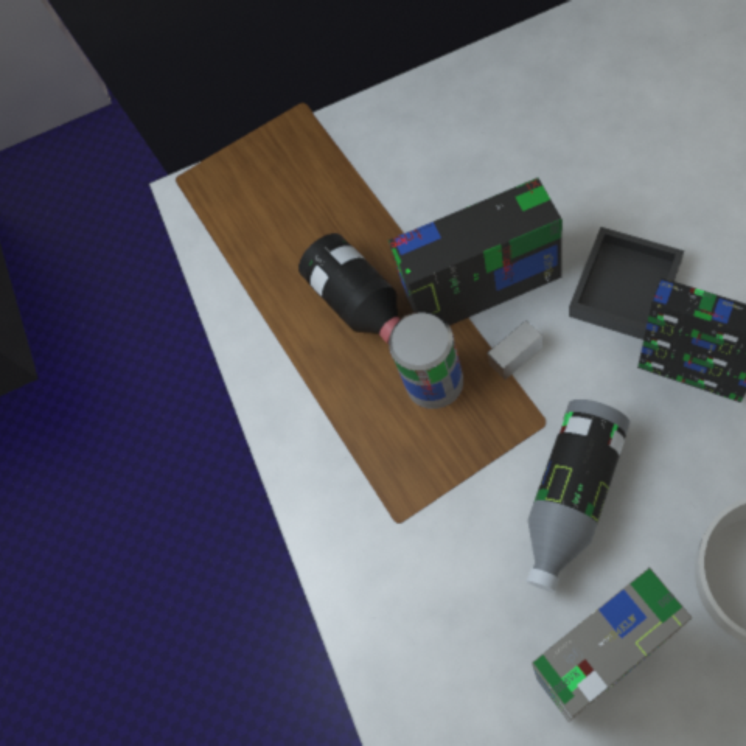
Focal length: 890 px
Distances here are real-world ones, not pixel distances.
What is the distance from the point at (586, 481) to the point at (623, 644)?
22.9 cm

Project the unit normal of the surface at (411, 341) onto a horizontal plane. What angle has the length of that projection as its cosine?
90°

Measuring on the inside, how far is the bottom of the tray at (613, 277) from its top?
1.8 cm

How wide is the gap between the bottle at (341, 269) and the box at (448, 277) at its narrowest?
1.0 cm

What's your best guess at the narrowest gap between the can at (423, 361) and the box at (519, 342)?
3.3 cm

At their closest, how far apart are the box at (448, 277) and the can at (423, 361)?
2.7 cm

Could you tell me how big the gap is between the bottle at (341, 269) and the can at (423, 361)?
2.8 cm

